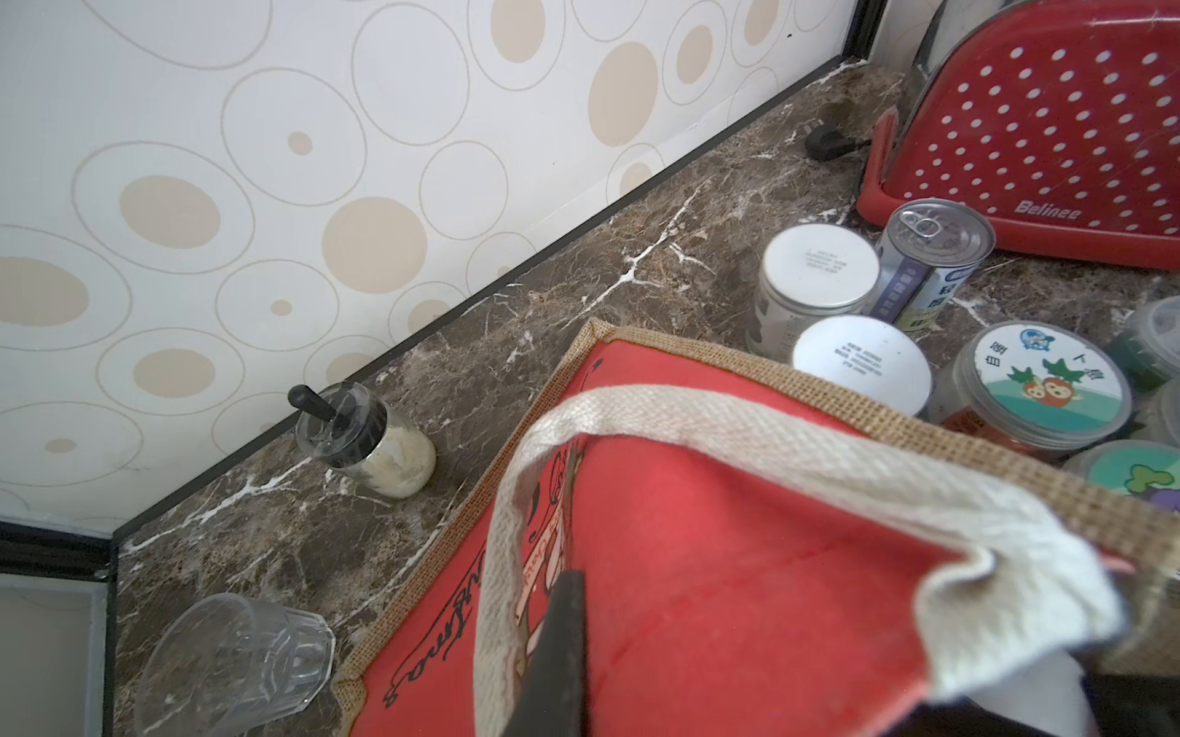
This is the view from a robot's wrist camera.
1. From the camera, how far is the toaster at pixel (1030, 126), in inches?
13.1 inches.
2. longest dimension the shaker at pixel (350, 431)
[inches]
5.7 inches.
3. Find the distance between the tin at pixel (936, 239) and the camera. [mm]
342 millimeters.
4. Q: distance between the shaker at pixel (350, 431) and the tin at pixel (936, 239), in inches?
19.4 inches.
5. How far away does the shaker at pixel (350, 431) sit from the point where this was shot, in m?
0.317 meters.
